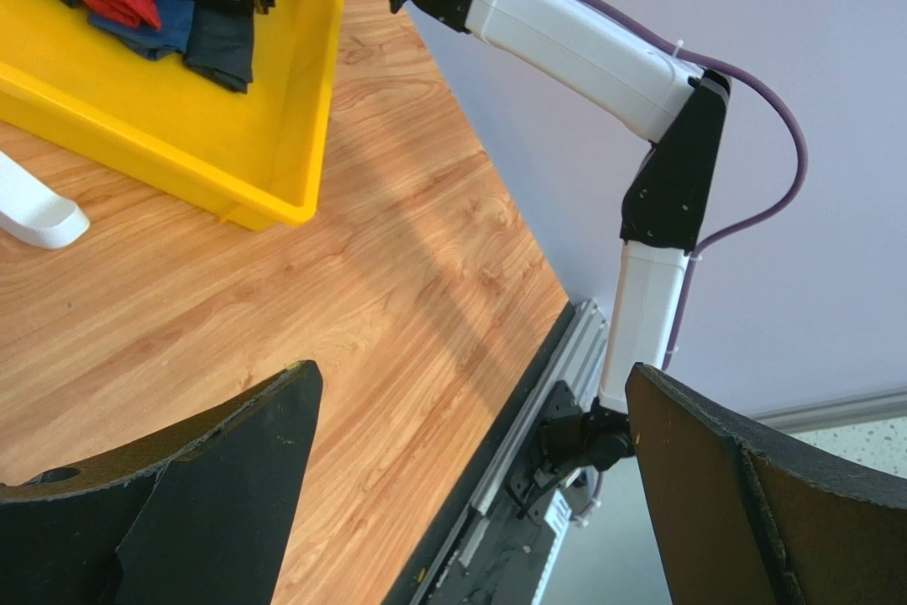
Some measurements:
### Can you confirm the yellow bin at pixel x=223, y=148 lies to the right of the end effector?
No.

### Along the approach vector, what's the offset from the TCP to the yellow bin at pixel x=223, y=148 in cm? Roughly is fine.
~30cm.

